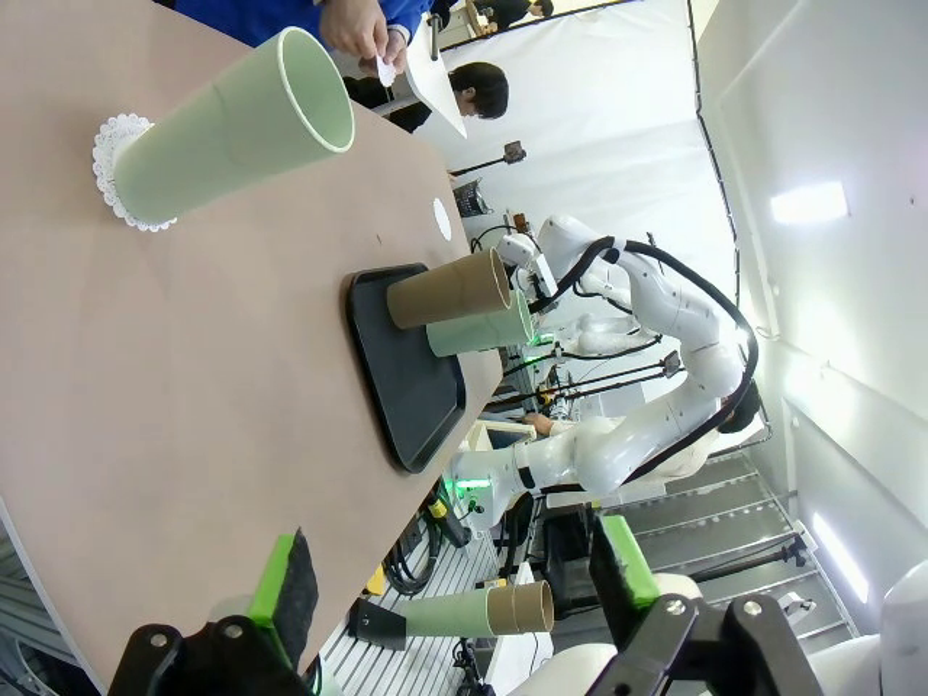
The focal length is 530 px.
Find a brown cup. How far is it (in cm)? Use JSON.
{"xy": [469, 286], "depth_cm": 66.9}
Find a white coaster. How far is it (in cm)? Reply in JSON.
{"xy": [118, 134], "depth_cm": 30.3}
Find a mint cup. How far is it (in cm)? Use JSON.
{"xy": [276, 115], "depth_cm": 25.4}
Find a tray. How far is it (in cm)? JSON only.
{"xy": [416, 392], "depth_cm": 73.4}
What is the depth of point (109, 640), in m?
0.217
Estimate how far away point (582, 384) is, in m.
2.817
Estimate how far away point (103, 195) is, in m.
0.287
